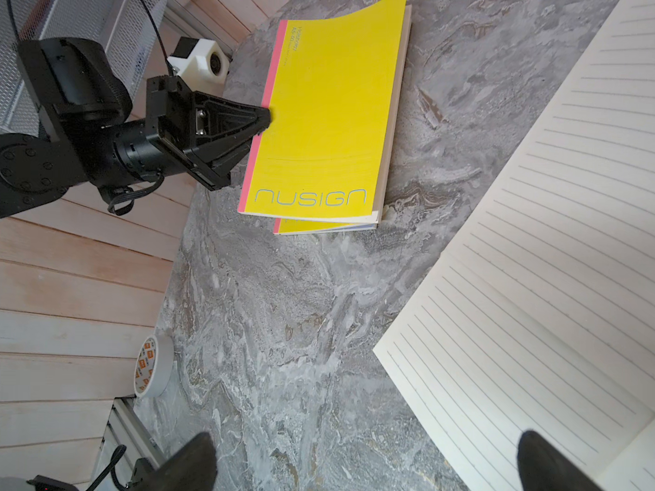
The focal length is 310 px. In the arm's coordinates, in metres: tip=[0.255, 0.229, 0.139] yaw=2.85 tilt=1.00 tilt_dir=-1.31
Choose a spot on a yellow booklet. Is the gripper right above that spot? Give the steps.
Yellow booklet: at (316, 172)
Going straight down, the gripper lands at: (503, 423)
Gap right in the image ≈ -0.124 m
Gap up in the image ≈ 0.193 m
Image right, in the arm's axes = (cos(yaw), sin(yaw)) = (cos(2.85), sin(2.85)) = (-0.958, 0.287)
Image up, in the arm's axes = (-sin(yaw), cos(yaw)) = (-0.287, -0.958)
Move = gap right × image right + gap up × image up = -0.124 × (-0.958, 0.287) + 0.193 × (-0.287, -0.958) = (0.063, -0.220) m
New position = tip + move = (0.255, 0.229) + (0.063, -0.220) = (0.318, 0.009) m
Distance to move = √(0.063² + (-0.220)²) = 0.229 m
Lined up (within 0.02 m)? 0.229 ≥ 0.02, so no
